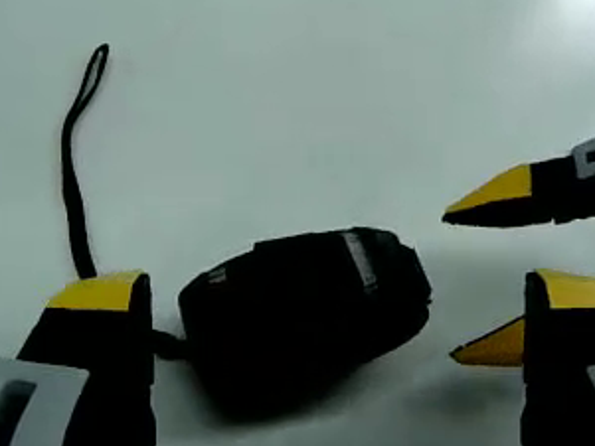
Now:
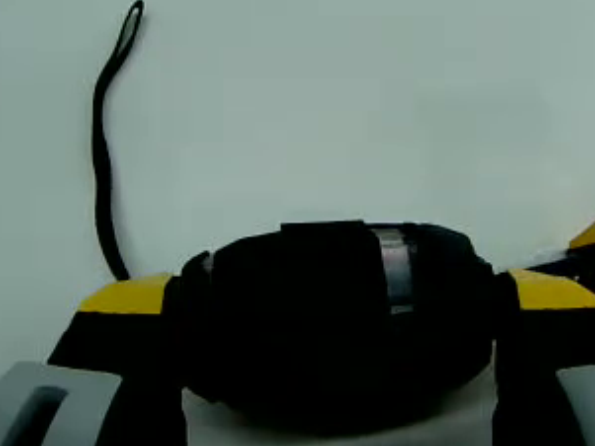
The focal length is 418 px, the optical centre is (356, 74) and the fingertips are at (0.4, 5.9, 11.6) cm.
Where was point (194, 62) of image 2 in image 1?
[156, 111]
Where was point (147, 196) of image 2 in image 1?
[117, 224]
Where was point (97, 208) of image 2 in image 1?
[71, 237]
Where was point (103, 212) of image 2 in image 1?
[78, 241]
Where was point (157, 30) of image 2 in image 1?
[120, 73]
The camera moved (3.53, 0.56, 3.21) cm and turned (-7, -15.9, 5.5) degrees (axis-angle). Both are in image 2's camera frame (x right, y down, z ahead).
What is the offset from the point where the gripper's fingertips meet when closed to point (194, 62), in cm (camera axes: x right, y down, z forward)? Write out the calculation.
In image 1: (156, 111)
Lens distortion: too large to triangulate
Depth by eye ≈ 20.0 cm
Right of the camera ≈ -8.2 cm
Down from the camera ≈ -0.6 cm
From the fingertips = (right, down, depth) - fingertips = (-8.2, -0.6, 20.0) - (0.4, 5.9, 11.6) = (-8.6, -6.5, 8.4) cm
Between the fingers? no
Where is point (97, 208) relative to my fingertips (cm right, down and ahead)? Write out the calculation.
In image 1: (71, 237)
Lens distortion: noticeable, but triangulation still works here
With the camera's turn undone = (71, 237) rotated by (7, 15.9, -5.5) degrees = (235, 181)
Shift in x = 235 - 97 = 138 px
Pixels from centre = 235 - 356 = -121 px
Depth = (focal length × move right - pixels from centre × move ahead) / shift = (418 × 3.53 - (-121) × 3.21) / 138 = (1475.54 - (-388.41)) / 138 = 1863.95 / 138 = 13.5 cm
Right of the camera ≈ -10.1 cm
Down from the camera ≈ 5.3 cm
From the fingertips = (right, down, depth) - fingertips = (-10.1, 5.3, 13.5) - (0.4, 5.9, 11.6) = (-10.5, -0.6, 1.9) cm
Between the fingers? no
